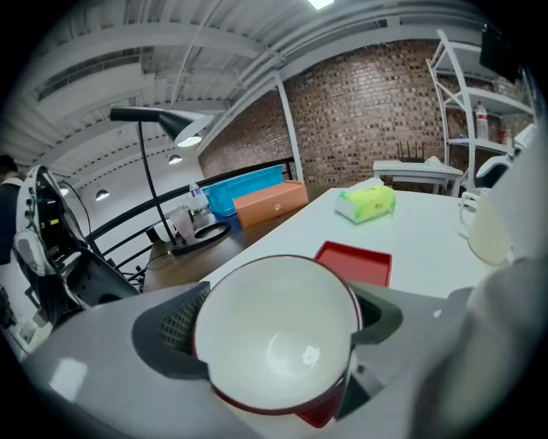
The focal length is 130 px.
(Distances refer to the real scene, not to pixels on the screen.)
Operator: Length of the straight line joining the spot at pixel 354,227 and the spot at pixel 272,184? Tell me briefly.
Robot: Just about 512 mm.
Operator: Tell me the distance from the viewpoint to the spot at pixel 366,260. Tell me briefly.
Robot: Estimated at 163 mm.
Operator: Estimate, in the real 3D scene, the distance from the spot at pixel 265,107 to the spot at pixel 265,202. Tell me briefly.
Robot: They're about 2852 mm apart.
Operator: Estimate the camera's range to the spot at pixel 265,202. Tell me briefly.
Robot: That's 392 mm.
Operator: Distance from camera: which is greater, the spot at pixel 265,107 or the spot at pixel 341,194? Tell me briefly.
Robot: That would be the spot at pixel 265,107.
Operator: Estimate the distance between the camera and the spot at pixel 272,184. Tell me briefly.
Robot: The camera is 682 mm from the spot at pixel 272,184.
